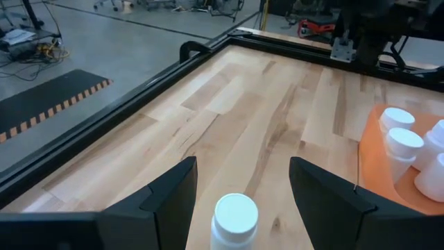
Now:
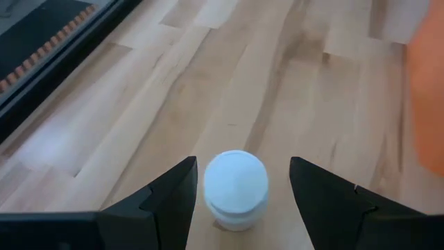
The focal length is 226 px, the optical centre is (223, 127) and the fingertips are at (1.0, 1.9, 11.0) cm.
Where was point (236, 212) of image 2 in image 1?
[235, 232]
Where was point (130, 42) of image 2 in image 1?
[157, 116]
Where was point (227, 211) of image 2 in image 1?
[228, 230]
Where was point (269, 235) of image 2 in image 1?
out of view
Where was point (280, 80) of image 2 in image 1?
[268, 156]
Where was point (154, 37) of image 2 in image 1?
[175, 115]
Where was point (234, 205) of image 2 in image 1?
[233, 226]
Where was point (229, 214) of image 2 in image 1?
[229, 235]
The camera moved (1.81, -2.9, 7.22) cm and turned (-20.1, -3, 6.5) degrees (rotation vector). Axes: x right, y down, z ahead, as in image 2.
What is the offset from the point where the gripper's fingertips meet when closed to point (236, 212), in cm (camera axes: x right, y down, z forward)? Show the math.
Same point in image 1: (235, 232)
Lens distortion: small
Without the rotation = (235, 232) rotated by (20.1, 3, -6.5) degrees = (252, 144)
Parallax in y = 144 - 212 = -68 px
Pixels from centre = 144 - 127 = 17 px
Depth = (focal length * move down - pixels from centre * move ahead) / parallax = (226 * (-2.9) - 17 * 7.22) / (-68) = (-655.4 - 122.74) / (-68) = -778.14 / (-68) = 11.4 cm
Right of the camera = (x - centre x) * depth / focal length = (236 - 223) * 11.4 / 226 = 0.7 cm
Down from the camera = (y - centre y) * depth / focal length = (212 - 127) * 11.4 / 226 = 4.3 cm
Offset = (right, down, depth) - fingertips = (0.7, 4.3, 11.4) - (1.0, 1.9, 11.0) = (-0.3, 2.4, 0.4) cm
Would the fingertips close on that exact spot? no
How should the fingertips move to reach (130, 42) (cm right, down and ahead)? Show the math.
Same point in image 1: (157, 116)
Lens distortion: small
Without the rotation = (157, 116) rotated by (20.1, 3, -6.5) degrees = (160, 40)
Parallax in x = 160 - 130 = 30 px
Pixels from centre = 160 - 223 = -63 px
Depth = (focal length * move right - pixels from centre * move ahead) / parallax = (226 * 1.81 - (-63) * 7.22) / 30 = (409.06 - (-454.86)) / 30 = 863.92 / 30 = 28.8 cm
Right of the camera: about -12.0 cm
Down from the camera: about -10.9 cm
Offset = (right, down, depth) - fingertips = (-12.0, -10.9, 28.8) - (1.0, 1.9, 11.0) = (-13.0, -12.8, 17.8) cm
Would the fingertips close on that exact spot? no
